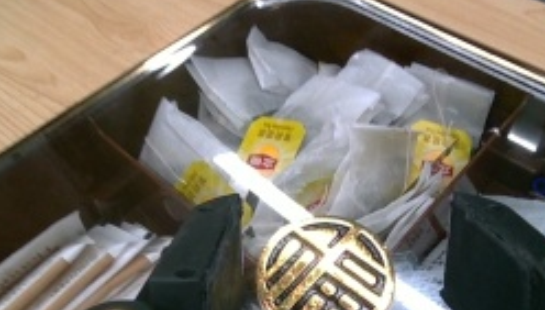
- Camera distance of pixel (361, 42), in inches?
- 9.0 inches.
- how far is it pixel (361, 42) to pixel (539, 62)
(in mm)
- 125 millimeters.
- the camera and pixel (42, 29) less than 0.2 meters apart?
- No.
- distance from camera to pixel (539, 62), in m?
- 0.276 meters.
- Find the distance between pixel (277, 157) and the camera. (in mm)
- 185 millimeters.
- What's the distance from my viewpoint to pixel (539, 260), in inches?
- 2.8 inches.
